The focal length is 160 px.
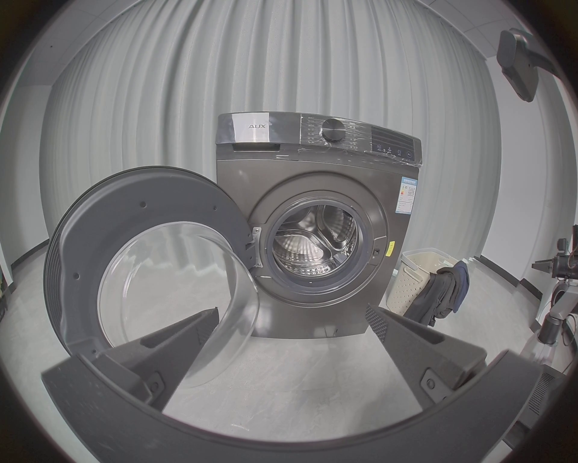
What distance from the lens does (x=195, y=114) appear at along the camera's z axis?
0.70 metres

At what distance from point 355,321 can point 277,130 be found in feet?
2.44

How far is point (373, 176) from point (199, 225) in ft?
1.41

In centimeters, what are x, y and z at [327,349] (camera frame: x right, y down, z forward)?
(17.1, 52.1, 58.0)

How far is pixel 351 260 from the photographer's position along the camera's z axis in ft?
1.74

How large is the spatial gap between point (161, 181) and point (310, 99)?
923 mm

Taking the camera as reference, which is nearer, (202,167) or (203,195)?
(203,195)

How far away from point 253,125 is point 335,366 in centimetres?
87.6

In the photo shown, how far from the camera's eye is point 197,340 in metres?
0.07

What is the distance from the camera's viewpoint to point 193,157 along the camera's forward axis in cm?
79.7

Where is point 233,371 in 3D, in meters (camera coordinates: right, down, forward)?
(-0.216, 0.547, 0.459)

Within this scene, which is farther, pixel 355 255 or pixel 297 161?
pixel 355 255

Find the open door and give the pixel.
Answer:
(150, 259)

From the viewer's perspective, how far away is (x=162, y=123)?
67.3 centimetres

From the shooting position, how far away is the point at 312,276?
58.5cm

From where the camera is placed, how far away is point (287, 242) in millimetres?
766

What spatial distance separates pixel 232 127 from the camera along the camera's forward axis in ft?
1.09

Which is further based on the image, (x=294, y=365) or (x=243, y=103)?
(x=243, y=103)
